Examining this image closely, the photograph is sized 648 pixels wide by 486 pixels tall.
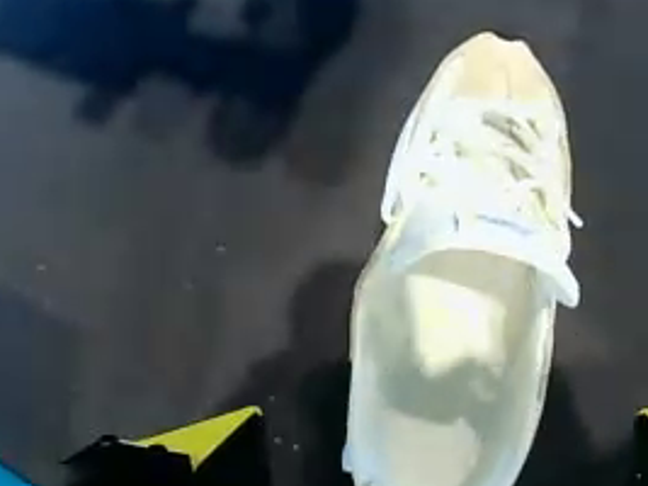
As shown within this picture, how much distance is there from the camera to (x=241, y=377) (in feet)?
1.042

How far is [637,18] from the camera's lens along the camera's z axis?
0.314 m

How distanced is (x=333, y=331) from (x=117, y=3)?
325 millimetres

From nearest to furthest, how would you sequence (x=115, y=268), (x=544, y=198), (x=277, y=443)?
1. (x=544, y=198)
2. (x=277, y=443)
3. (x=115, y=268)

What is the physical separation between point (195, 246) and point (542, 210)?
221 millimetres

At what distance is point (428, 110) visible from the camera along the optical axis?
0.254 meters

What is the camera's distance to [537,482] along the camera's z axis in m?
0.277

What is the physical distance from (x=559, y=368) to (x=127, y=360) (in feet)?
0.936

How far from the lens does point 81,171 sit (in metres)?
0.362

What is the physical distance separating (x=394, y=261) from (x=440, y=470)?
0.118 meters

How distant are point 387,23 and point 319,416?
26.9 cm

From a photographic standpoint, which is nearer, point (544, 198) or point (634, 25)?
point (544, 198)

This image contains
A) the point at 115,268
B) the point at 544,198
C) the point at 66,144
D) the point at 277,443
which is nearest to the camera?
the point at 544,198

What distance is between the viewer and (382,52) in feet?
1.108

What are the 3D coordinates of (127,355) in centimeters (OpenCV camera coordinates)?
(-13.9, 7.7, 33.3)

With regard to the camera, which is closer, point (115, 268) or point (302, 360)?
point (302, 360)

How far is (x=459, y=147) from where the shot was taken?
223mm

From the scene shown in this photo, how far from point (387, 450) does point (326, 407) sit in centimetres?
9.1

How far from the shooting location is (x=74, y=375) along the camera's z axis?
338mm

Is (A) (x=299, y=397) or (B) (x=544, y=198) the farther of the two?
(A) (x=299, y=397)

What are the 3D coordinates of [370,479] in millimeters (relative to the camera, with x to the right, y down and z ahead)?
(16, 104, 208)

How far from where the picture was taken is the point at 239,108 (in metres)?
0.348

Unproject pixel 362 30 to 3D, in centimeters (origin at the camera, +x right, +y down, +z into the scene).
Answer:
(2.2, -15.0, 34.3)
